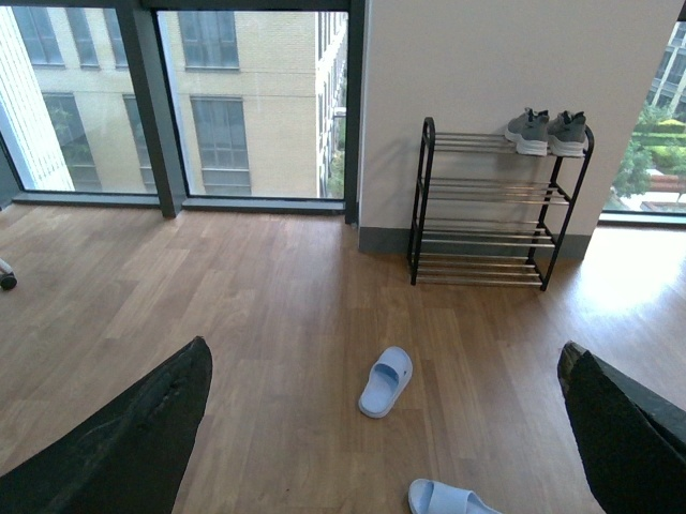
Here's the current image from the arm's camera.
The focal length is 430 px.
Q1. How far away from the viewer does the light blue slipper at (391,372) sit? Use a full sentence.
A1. In camera coordinates, the light blue slipper at (391,372) has a depth of 101.0 cm.

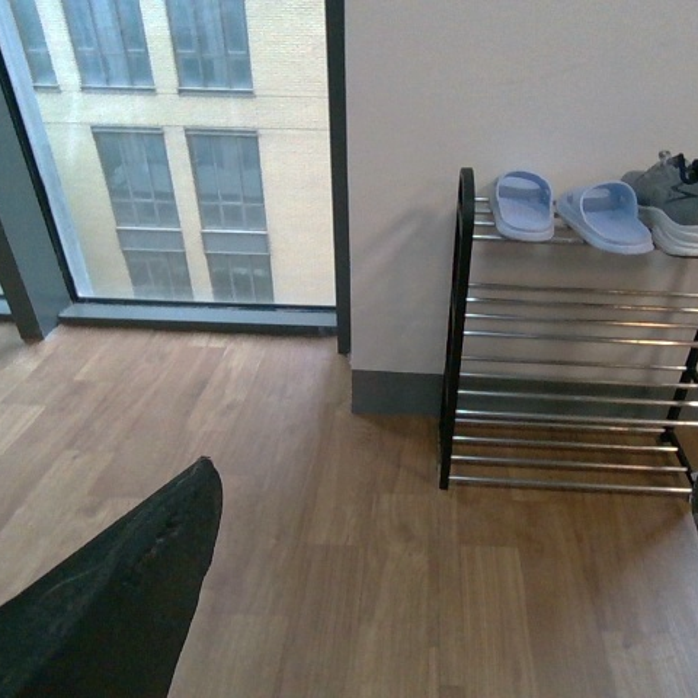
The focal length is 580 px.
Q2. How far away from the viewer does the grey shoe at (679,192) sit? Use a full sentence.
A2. In camera coordinates, the grey shoe at (679,192) has a depth of 80.6 cm.

